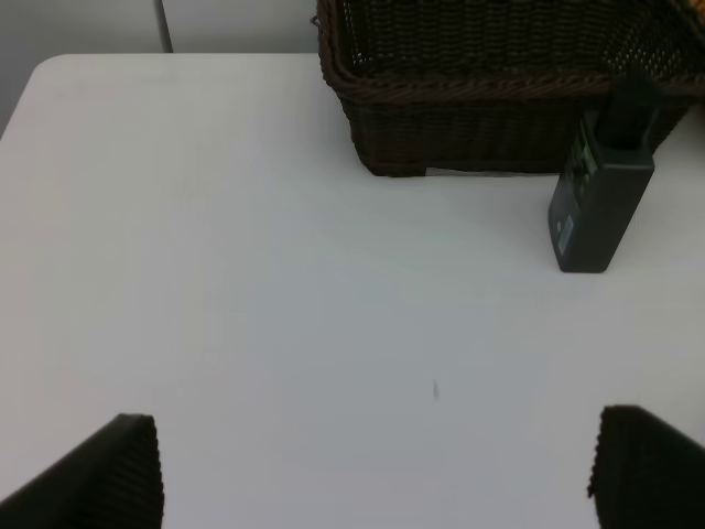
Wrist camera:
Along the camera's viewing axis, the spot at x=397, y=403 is 40.9 centimeters out.
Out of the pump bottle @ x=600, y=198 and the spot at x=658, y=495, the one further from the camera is the pump bottle @ x=600, y=198.
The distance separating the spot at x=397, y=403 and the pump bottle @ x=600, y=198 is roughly 18.0 centimeters.
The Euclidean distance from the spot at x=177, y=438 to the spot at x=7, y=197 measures 25.3 centimeters.
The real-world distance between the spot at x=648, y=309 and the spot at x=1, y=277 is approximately 44.4 centimeters.
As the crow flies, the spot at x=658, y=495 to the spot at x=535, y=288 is 37.9 centimeters.
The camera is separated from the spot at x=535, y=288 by 47.0 centimeters.
